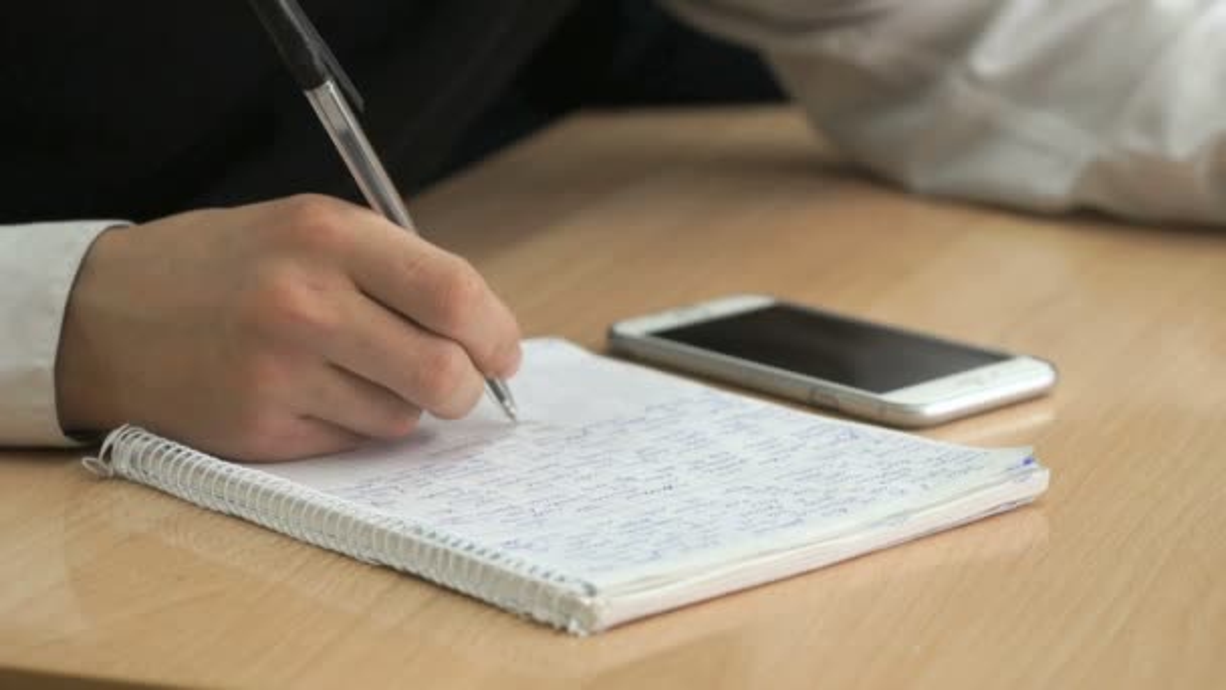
[request] Which object, the spiral notebook or the black phone screen, has more distance to the camera? Answer in a sentence.
[reply] My answer is the black phone screen.
[request] how long is the smartphone
Tell me briefly.
[reply] Best guess, 14.0 cm.
[request] Measure the black phone screen for me, longest side. Answer in a sentence.
[reply] It measures roughly 11.5 cm.
[request] gripper aperture needed for the spiral wire binding? Answer in a sentence.
[reply] I'd say 1.3 cm.
[request] Quick one: depth of the smartphone? Answer in a sentence.
[reply] Its depth is about 87.1 cm.
[request] Give the depth of the spiral wire binding relative to the camera. Answer in a sentence.
[reply] It's 72.7 cm away.
